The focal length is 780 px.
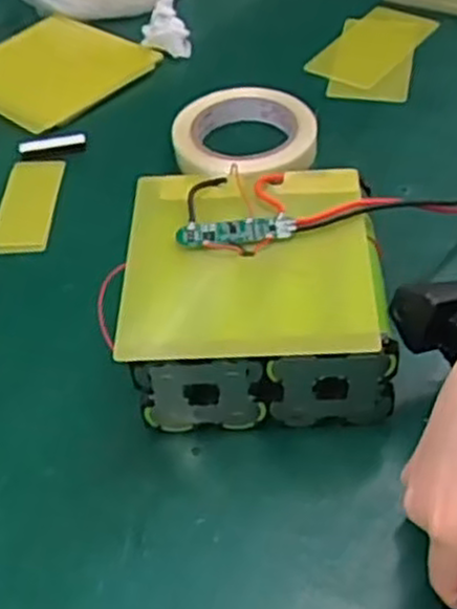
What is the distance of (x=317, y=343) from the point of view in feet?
1.286

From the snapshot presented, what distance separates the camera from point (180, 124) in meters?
0.618

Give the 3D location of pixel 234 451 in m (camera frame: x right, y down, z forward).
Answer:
(0.004, 0.082, 0.435)

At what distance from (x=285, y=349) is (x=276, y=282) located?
0.050m

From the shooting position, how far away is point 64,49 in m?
0.760

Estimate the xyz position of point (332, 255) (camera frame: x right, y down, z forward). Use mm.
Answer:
(59, -27, 438)

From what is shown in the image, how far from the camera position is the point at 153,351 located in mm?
395

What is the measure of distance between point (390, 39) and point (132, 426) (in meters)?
0.465

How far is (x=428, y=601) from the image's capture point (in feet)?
1.188

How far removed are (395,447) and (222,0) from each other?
1.743 ft

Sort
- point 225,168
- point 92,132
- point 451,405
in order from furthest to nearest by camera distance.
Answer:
1. point 92,132
2. point 225,168
3. point 451,405

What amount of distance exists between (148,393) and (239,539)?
90 millimetres

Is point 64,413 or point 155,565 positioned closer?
point 155,565

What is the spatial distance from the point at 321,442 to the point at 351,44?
424mm

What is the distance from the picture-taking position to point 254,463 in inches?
16.89

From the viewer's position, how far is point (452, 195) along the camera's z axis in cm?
56.8

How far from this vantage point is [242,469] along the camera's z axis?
0.427 m

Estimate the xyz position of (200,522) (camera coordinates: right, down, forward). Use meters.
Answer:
(-0.014, 0.114, 0.407)

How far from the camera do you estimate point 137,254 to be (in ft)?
1.438

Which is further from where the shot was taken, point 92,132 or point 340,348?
point 92,132

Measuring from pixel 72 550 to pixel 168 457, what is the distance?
7.0 centimetres

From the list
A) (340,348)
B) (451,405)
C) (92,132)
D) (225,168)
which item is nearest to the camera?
(451,405)
